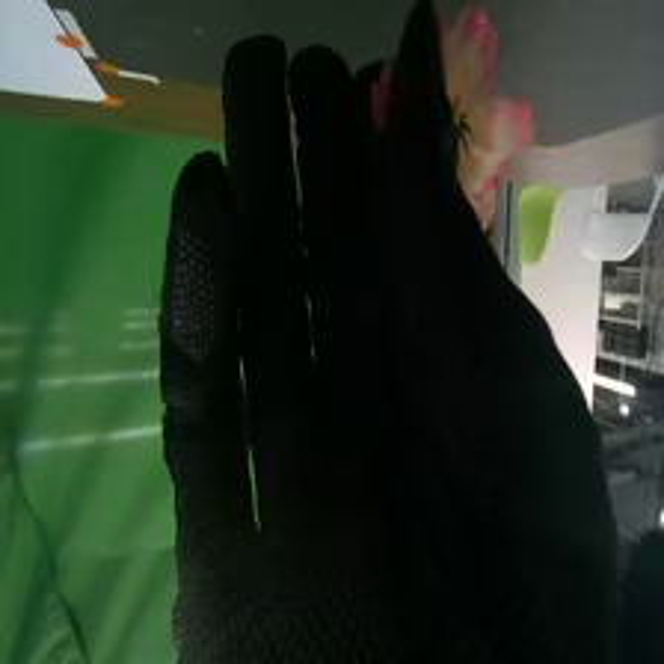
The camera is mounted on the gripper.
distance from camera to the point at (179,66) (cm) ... 23
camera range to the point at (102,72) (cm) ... 24
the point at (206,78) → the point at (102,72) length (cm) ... 7
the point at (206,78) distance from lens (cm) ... 25
